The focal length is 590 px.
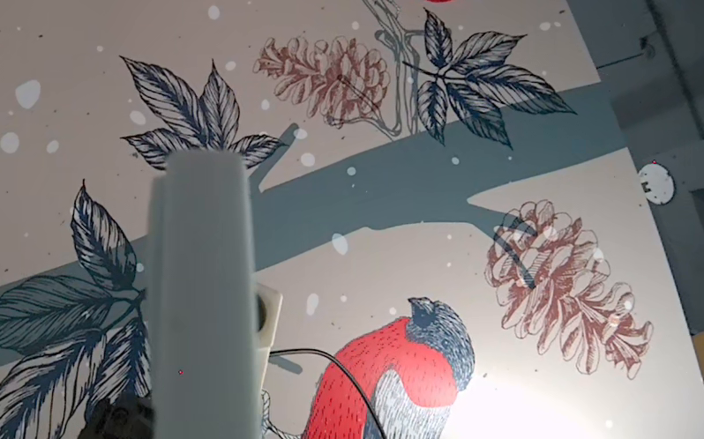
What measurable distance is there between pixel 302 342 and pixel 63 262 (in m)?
0.297

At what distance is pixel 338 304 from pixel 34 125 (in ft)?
1.374

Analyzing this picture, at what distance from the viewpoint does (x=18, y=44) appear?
65.4 centimetres

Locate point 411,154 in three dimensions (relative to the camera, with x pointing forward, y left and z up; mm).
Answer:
(796, -64, 75)

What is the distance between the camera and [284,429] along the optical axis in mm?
697

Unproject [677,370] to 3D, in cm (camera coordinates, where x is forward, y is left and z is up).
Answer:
(88.3, -38.6, -18.0)

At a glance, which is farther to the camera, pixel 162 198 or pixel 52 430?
pixel 52 430

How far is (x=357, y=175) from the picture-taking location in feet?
2.521

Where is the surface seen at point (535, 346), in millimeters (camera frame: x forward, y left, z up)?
(819, -210, -148)

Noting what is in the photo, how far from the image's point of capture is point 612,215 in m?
0.871

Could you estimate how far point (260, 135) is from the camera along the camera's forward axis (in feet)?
2.413

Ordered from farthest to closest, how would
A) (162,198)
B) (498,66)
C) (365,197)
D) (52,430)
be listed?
1. (498,66)
2. (365,197)
3. (52,430)
4. (162,198)

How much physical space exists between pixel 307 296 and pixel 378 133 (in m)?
0.213

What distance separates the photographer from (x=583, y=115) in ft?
2.878

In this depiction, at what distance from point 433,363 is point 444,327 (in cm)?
4.3

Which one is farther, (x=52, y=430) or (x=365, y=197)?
(x=365, y=197)

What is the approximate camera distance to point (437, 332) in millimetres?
776

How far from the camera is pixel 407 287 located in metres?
0.769

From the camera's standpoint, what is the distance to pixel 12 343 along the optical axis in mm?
606

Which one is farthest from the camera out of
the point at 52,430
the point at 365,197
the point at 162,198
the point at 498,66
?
the point at 498,66

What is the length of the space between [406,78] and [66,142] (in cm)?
43.5

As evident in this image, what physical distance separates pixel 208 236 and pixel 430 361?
0.726 metres
